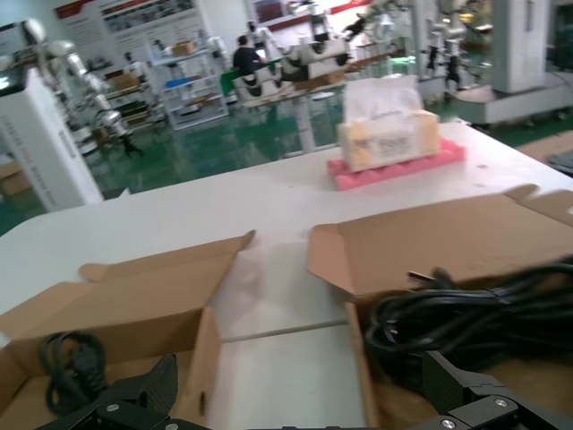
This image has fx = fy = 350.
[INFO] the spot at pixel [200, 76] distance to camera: 5460 millimetres.
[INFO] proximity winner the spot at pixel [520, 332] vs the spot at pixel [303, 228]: The spot at pixel [520, 332].
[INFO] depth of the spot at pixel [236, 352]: 368 millimetres.
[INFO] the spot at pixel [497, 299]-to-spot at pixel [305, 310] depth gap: 133 millimetres.
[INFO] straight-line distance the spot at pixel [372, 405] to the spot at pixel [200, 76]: 5899 millimetres.
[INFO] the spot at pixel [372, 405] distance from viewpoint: 227 millimetres.
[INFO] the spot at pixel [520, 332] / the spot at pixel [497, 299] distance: 36 millimetres.
